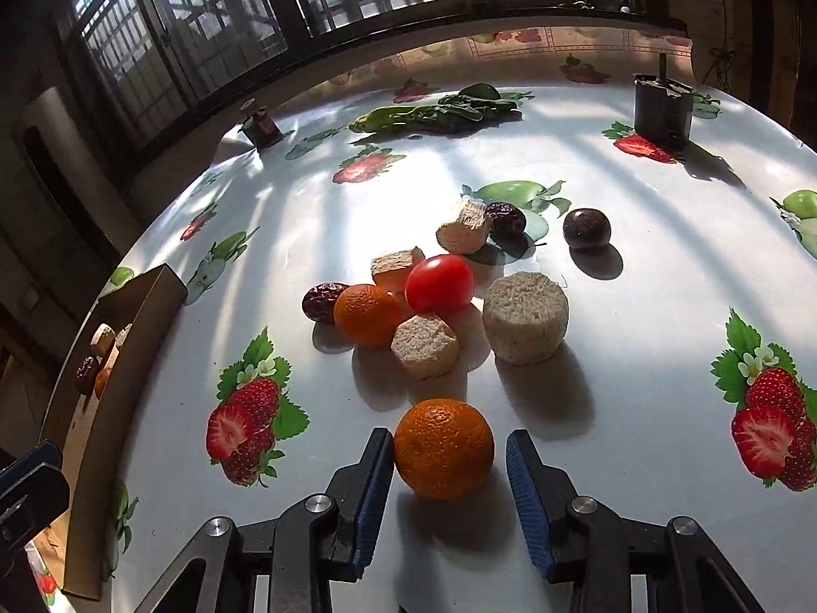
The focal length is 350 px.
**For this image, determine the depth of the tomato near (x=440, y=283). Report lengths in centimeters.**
15.0 cm

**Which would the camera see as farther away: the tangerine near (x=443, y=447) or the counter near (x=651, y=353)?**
the counter

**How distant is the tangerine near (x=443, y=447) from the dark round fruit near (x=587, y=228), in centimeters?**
13.0 cm

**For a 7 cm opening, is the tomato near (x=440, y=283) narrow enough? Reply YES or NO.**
YES

